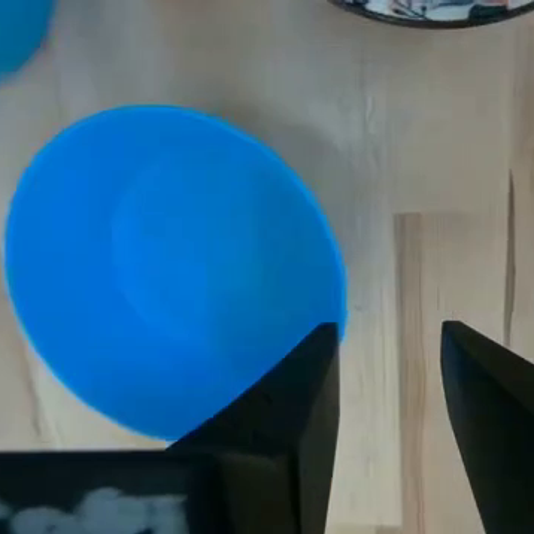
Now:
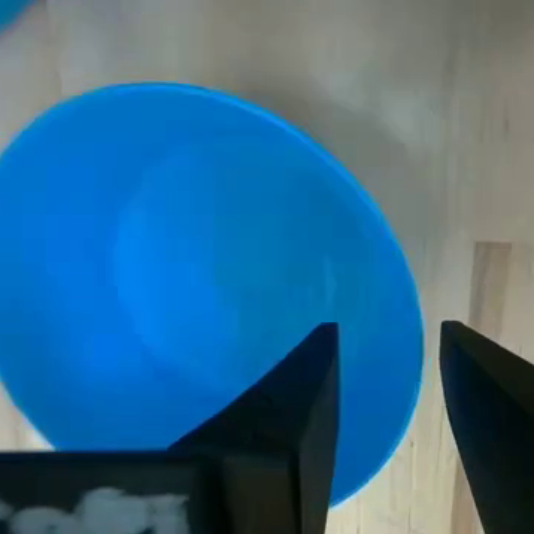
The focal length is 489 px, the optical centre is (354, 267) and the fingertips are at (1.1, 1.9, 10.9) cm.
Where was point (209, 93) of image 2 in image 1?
[185, 108]
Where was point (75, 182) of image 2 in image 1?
[82, 188]
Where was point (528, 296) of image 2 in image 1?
[439, 251]
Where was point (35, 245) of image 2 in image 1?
[52, 242]
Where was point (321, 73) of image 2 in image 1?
[266, 90]
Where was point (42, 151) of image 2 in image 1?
[58, 164]
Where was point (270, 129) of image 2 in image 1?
[231, 134]
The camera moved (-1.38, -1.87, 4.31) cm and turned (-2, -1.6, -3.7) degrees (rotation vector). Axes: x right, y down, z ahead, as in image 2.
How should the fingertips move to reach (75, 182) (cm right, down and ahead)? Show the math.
Same point in image 1: (82, 188)
Lens distortion: small
With the camera's turn undone = (82, 188) rotated by (2, 1.6, 3.7) degrees = (104, 155)
Disparity in x = 104 - 75 = 29 px
Pixels from centre = 104 - 354 = -250 px
Depth = (focal length * move right - pixels from centre * move ahead) / disparity = (489 * (-1.38) - (-250) * 4.31) / 29 = (-674.82 - (-1077.5)) / 29 = 402.68 / 29 = 13.9 cm
Right of the camera = (x - centre x) * depth / focal length = (75 - 354) * 13.9 / 489 = -7.9 cm
Down from the camera = (y - centre y) * depth / focal length = (182 - 267) * 13.9 / 489 = -2.4 cm
From the fingertips = (right, down, depth) - fingertips = (-7.9, -2.4, 13.9) - (1.1, 1.9, 10.9) = (-9.0, -4.3, 3.0) cm
Between the fingers? no
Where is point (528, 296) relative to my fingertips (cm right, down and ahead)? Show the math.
Same point in image 1: (439, 251)
Lens distortion: small
With the camera's turn undone = (439, 251) rotated by (2, 1.6, 3.7) degrees = (455, 240)
Disparity in x = 455 - 528 = -73 px
Pixels from centre = 455 - 354 = 101 px
Depth = (focal length * move right - pixels from centre * move ahead) / disparity = (489 * (-1.38) - 101 * 4.31) / (-73) = (-674.82 - 435.31) / (-73) = -1110.13 / (-73) = 15.2 cm
Right of the camera = (x - centre x) * depth / focal length = (528 - 354) * 15.2 / 489 = 5.4 cm
Down from the camera = (y - centre y) * depth / focal length = (296 - 267) * 15.2 / 489 = 0.9 cm
From the fingertips = (right, down, depth) - fingertips = (5.4, 0.9, 15.2) - (1.1, 1.9, 10.9) = (4.3, -1.0, 4.3) cm
Between the fingers? no
